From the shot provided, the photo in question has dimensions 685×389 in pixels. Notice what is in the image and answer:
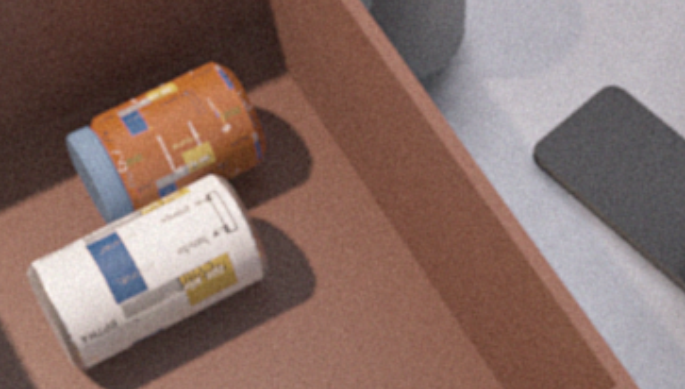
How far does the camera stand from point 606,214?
1.050 metres

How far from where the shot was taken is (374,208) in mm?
1063

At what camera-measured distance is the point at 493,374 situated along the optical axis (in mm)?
1004

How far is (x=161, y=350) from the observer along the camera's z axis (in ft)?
3.347

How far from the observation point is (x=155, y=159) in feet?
3.334

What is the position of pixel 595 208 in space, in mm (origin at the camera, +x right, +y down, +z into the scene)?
(151, 8, 1053)

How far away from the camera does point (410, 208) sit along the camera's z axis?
3.287 feet

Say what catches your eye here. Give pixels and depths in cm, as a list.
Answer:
- can (148,270): 97.6 cm

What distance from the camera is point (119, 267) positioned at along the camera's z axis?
974mm

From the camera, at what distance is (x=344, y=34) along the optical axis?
0.961 m
